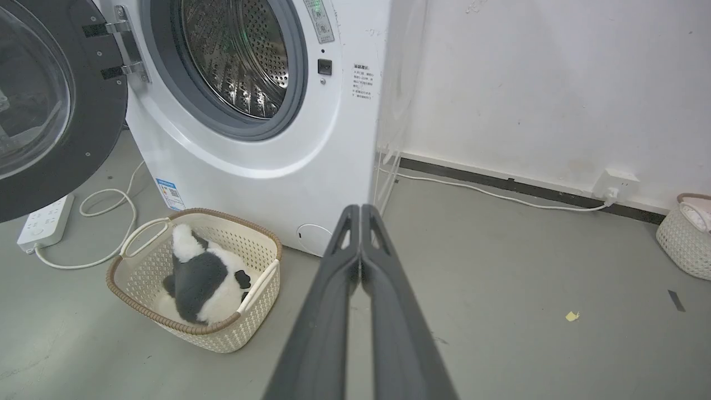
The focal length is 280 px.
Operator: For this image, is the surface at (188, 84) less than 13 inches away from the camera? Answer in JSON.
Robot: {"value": false}
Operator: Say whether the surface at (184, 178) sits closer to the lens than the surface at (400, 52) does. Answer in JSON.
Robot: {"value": false}
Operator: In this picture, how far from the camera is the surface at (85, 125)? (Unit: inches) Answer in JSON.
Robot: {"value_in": 19.3}
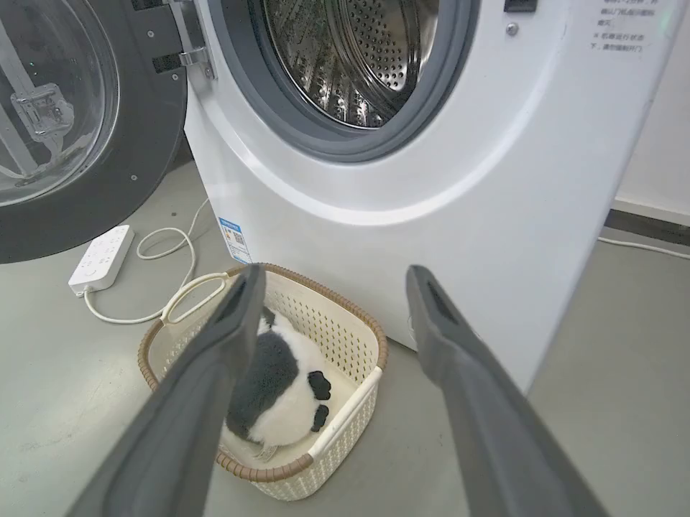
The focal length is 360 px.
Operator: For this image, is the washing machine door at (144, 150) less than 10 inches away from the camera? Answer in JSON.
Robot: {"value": false}
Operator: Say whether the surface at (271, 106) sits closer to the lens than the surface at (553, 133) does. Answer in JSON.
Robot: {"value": false}
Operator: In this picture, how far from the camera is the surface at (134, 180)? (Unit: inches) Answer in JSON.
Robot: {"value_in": 19.5}
